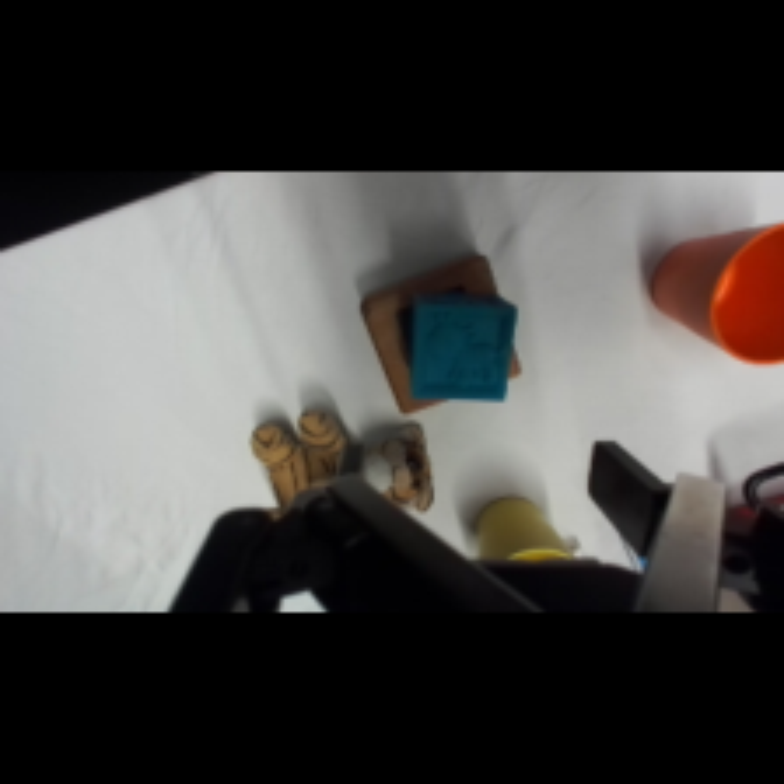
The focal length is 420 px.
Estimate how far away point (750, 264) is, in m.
0.28
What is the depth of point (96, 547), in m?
0.38
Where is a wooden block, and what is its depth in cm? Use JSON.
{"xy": [383, 313], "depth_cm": 27.4}
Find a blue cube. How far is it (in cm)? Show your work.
Location: (463, 344)
Endpoints: (416, 345), (514, 350)
Apparent size = √((514 - 416)² + (350 - 345)²) = 98 px
Real size ≈ 5.5 cm
Depth = focal length · real size / apparent size = 420 · 5.5 / 98 = 23.6 cm
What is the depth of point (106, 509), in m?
0.37
